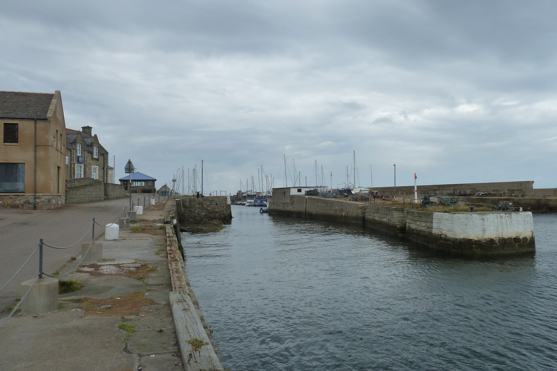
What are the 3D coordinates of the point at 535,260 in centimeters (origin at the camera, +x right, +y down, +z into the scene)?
(1276, 374, 1895)

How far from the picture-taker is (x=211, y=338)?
32.3ft

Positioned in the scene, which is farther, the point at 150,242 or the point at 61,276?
the point at 150,242

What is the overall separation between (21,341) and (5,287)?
3.44 metres

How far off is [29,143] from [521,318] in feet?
98.0

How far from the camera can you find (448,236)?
21316 mm

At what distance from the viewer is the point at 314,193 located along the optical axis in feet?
202

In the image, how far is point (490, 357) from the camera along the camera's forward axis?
860 cm

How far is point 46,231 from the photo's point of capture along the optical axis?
1660 centimetres

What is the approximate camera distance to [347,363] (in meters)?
8.41

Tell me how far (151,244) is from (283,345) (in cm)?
710

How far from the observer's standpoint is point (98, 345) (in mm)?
5329

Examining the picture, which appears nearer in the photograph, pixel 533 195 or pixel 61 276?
pixel 61 276

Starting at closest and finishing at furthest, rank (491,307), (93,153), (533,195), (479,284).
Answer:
(491,307) → (479,284) → (533,195) → (93,153)

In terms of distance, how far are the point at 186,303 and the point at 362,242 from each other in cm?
2194

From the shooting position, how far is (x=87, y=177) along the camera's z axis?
48129 mm

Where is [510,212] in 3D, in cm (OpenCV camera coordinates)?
(1269, 150, 2090)

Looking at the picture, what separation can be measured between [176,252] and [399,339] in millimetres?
6839

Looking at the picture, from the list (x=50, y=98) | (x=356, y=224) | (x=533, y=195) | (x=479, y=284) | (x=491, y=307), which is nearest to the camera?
(x=491, y=307)

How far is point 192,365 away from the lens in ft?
14.0

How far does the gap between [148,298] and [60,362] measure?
8.87ft

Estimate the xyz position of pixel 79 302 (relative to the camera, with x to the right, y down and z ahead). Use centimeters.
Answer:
(-358, 212, 725)
